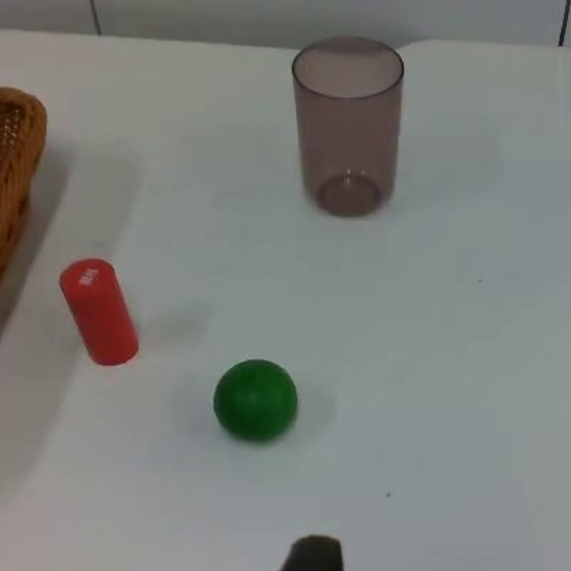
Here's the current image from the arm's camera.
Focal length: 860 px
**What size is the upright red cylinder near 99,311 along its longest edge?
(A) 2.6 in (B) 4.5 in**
A

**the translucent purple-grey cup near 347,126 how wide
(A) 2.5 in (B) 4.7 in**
A

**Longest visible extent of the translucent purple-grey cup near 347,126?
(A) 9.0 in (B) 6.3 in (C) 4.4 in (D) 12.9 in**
C

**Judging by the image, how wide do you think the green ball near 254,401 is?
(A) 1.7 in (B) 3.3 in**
A

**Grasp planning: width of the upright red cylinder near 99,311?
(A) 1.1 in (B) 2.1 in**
A

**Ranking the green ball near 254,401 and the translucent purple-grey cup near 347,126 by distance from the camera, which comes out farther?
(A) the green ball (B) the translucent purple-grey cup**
B

